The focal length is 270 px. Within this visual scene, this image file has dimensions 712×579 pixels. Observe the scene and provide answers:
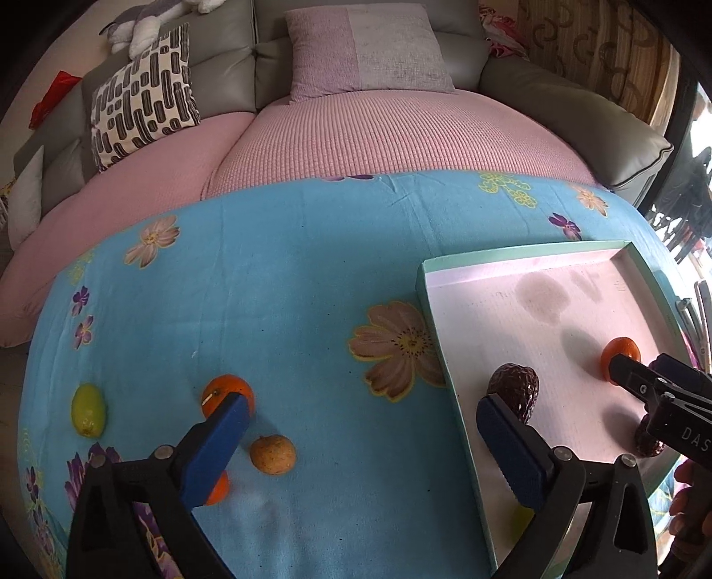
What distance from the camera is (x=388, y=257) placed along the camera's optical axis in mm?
222

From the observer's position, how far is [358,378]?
0.173m

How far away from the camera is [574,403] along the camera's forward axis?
14.8 cm

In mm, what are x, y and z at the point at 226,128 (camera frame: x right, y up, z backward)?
(-339, 469, -509)

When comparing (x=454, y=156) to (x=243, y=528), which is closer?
(x=243, y=528)

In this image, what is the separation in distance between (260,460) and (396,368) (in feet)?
0.337

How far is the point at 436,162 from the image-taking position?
32.9cm

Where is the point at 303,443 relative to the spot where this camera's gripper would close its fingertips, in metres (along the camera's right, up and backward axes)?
(-0.035, -0.044, -0.021)

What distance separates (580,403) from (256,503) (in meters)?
0.235

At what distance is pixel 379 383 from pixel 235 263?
163 mm

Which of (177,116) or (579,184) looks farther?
(177,116)

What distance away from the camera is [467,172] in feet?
0.957

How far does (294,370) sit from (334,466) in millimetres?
68

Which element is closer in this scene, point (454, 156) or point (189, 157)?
point (454, 156)

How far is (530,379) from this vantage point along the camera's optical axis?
0.132 meters

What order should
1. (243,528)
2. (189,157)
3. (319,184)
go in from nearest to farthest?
(243,528)
(319,184)
(189,157)

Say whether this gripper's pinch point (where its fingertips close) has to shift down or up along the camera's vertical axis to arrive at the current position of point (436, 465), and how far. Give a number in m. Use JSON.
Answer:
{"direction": "down", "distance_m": 0.055}

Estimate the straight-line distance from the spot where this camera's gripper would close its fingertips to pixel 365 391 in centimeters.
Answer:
4.0

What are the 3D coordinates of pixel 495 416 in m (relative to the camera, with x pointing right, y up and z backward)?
(0.053, -0.040, -0.093)

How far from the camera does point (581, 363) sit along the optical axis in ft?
0.534

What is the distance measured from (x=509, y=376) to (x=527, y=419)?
0.029 metres

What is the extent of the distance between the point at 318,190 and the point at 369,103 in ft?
1.049

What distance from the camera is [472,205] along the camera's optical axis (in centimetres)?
25.5

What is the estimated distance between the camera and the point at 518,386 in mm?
131

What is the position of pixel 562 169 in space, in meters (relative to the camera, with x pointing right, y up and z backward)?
(0.363, 0.260, -0.340)

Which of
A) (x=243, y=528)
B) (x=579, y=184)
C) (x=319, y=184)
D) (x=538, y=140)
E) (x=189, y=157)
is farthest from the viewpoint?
(x=189, y=157)

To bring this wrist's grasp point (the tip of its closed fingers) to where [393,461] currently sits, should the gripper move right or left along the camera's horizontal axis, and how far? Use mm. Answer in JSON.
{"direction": "right", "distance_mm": 19}
